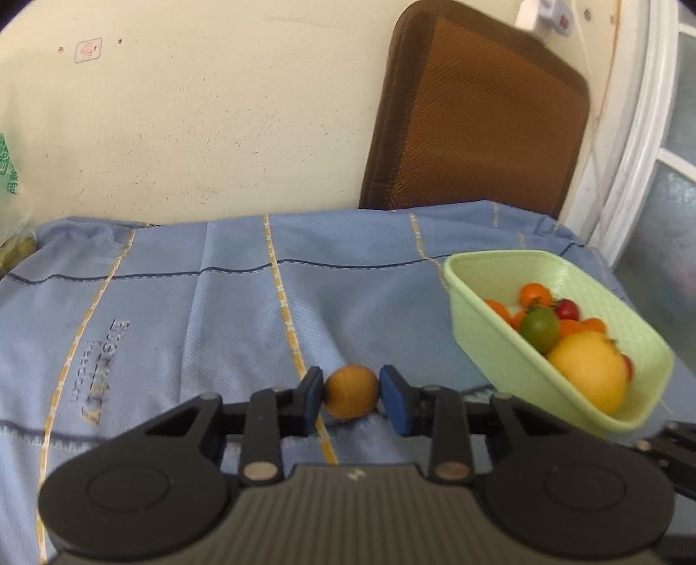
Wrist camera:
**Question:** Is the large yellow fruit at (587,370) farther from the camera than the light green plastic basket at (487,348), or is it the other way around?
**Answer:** The light green plastic basket is deeper.

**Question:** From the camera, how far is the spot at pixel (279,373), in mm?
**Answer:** I'd say 180 millimetres.

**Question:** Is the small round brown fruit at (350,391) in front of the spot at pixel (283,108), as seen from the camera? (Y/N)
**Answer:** Y

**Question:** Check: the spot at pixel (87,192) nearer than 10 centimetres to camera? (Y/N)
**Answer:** N

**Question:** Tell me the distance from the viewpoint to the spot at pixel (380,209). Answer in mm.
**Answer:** That's 380 millimetres.

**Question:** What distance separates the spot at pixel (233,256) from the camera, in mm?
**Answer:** Looks like 280 millimetres.

